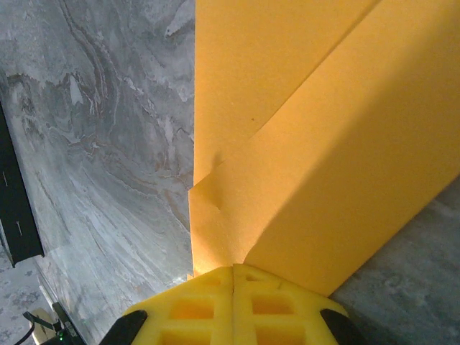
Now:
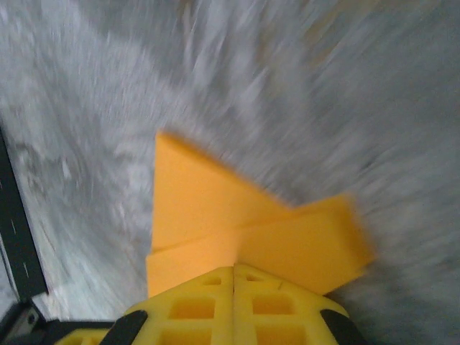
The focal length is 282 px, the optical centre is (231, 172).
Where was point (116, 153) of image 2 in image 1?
[170, 29]
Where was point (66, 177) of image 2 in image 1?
[75, 102]
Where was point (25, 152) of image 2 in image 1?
[19, 85]
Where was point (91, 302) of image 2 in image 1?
[100, 265]
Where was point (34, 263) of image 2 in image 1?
[29, 221]
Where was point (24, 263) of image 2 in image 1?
[17, 221]
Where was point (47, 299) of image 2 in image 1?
[42, 261]
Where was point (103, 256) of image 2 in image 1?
[124, 205]
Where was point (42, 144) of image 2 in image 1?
[41, 66]
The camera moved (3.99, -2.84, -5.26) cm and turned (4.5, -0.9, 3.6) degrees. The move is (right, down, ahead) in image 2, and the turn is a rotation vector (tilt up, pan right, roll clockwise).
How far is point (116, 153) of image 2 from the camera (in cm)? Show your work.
Same point in image 1: (170, 29)
Lens distortion: small
Without the rotation = (170, 29) rotated by (-4.5, 0.9, -3.6) degrees = (169, 60)
Shift in y = 60 - 153 = -93 px
Pixels from centre = 60 - 172 = -112 px
Depth = (focal length * move down - pixels from centre * move ahead) / shift = (282 * (-2.84) - (-112) * (-5.26)) / (-93) = (-800.88 - 589.12) / (-93) = -1390 / (-93) = 14.9 cm
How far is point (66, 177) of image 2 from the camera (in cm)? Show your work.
Same point in image 1: (75, 102)
Lens distortion: small
Without the rotation = (75, 102) rotated by (-4.5, 0.9, -3.6) degrees = (80, 135)
Shift in y = 135 - 177 = -42 px
Pixels from centre = 135 - 172 = -37 px
Depth = (focal length * move down - pixels from centre * move ahead) / shift = (282 * (-2.84) - (-37) * (-5.26)) / (-42) = (-800.88 - 194.62) / (-42) = -995.5 / (-42) = 23.7 cm
